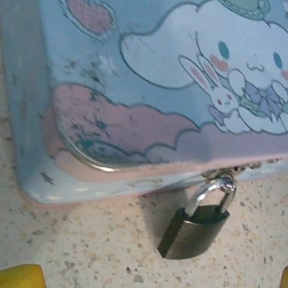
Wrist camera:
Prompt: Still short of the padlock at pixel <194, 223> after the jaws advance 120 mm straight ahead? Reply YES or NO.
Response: NO

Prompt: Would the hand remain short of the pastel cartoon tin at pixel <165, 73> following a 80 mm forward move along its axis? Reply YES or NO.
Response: NO

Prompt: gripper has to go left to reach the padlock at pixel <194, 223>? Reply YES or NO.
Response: NO

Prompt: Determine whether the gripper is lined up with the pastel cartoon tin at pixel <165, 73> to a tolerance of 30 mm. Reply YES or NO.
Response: NO

